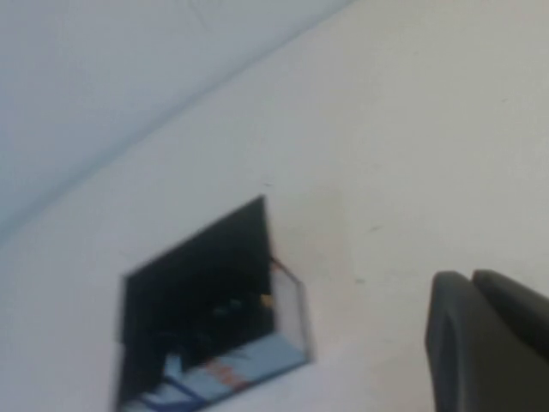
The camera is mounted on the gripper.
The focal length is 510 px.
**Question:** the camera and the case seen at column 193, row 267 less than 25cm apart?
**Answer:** no

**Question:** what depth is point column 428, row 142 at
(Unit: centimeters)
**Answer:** 41.3

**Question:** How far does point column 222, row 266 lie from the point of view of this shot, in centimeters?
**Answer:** 40.0

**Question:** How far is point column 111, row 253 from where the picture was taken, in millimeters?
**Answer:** 650

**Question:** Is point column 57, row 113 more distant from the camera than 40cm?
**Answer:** yes

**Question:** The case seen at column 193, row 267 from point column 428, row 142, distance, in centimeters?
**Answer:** 21.5

